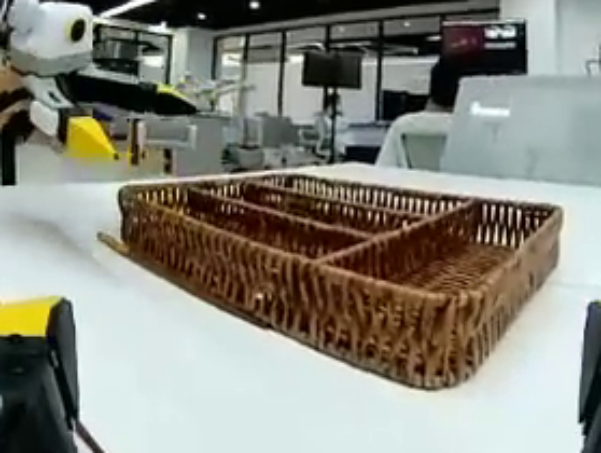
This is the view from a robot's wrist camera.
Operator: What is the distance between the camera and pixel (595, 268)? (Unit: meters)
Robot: 0.384
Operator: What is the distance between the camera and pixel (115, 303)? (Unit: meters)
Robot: 0.306
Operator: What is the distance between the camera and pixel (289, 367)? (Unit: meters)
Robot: 0.247
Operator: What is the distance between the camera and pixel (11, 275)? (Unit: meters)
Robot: 0.314
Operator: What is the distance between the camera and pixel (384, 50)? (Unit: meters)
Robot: 4.763
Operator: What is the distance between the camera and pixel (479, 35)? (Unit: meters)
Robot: 2.735
